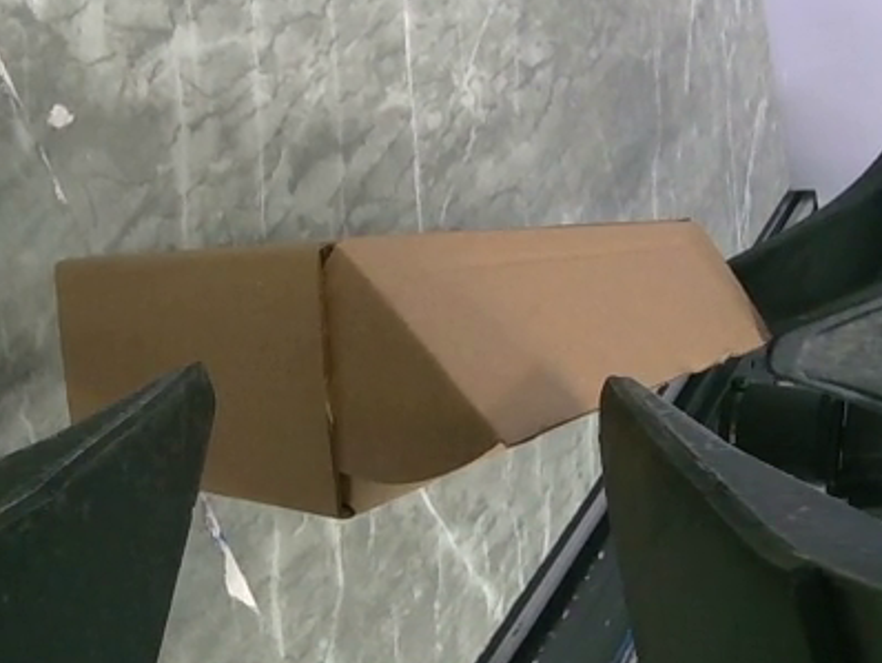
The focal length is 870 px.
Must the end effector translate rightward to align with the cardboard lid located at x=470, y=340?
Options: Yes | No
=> Yes
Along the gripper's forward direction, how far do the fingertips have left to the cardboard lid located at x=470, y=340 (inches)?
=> 0.5 in.
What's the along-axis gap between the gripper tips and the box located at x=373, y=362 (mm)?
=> 7 mm.
